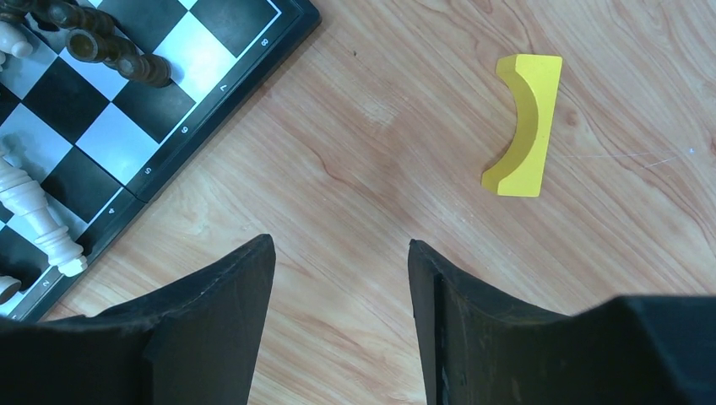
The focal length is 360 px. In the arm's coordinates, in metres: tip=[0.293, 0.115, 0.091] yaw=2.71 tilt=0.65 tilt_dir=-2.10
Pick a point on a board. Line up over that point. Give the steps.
Board: pixel (103, 134)
Going straight down, the gripper lands at: (337, 200)
Gap right in the picture: about -0.125 m
Gap up in the picture: about 0.044 m
Picture right, in the arm's axes = (cos(yaw), sin(yaw)) = (cos(2.71), sin(2.71)) = (-0.908, 0.418)
Picture up, in the arm's axes = (-sin(yaw), cos(yaw)) = (-0.418, -0.908)
Move = gap right * picture right + gap up * picture up = -0.125 * (-0.908, 0.418) + 0.044 * (-0.418, -0.908) = (0.095, -0.092) m
Goal = tip + move = (0.293, 0.115) + (0.095, -0.092) = (0.388, 0.023) m
Distance to move = sqrt(0.095^2 + (-0.092)^2) = 0.132 m
Lined up already (within 0.02 m)? 0.132 >= 0.02, so no
